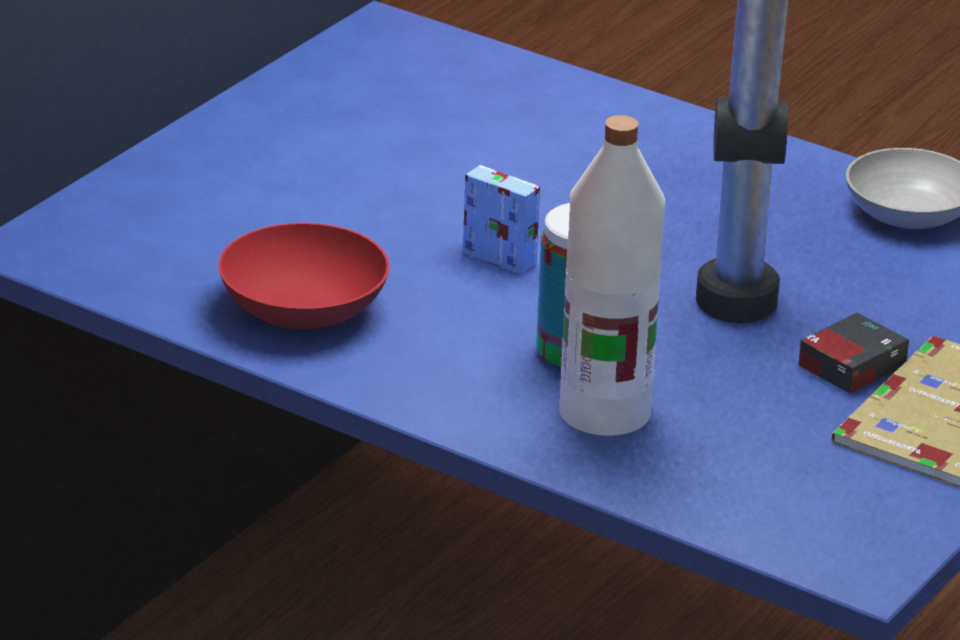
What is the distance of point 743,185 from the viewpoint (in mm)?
3467

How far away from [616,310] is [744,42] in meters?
0.30

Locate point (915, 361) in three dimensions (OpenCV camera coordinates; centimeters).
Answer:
(42.6, 4.1, 345.7)

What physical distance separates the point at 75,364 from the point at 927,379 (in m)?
0.97

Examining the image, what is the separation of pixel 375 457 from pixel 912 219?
98.4 centimetres

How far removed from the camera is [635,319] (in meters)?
3.29

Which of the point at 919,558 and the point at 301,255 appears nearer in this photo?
the point at 919,558

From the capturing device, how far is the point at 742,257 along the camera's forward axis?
3507mm

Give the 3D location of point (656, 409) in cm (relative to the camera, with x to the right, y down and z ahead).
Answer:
(16.9, 8.6, 338.8)

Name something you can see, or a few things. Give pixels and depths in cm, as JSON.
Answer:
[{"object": "bowl", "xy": [906, 187], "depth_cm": 376.8}, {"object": "bottle", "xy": [612, 288], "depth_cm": 326.3}]

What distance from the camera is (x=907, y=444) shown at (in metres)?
3.33

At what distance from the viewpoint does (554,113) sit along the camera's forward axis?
3.90 metres

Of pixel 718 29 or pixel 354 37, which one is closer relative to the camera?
pixel 354 37

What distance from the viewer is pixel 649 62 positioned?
17.612 ft

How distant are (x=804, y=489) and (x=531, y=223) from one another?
0.47 m

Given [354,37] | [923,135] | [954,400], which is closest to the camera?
[954,400]

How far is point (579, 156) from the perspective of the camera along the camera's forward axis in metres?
3.82

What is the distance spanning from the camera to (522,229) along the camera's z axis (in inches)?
140.60
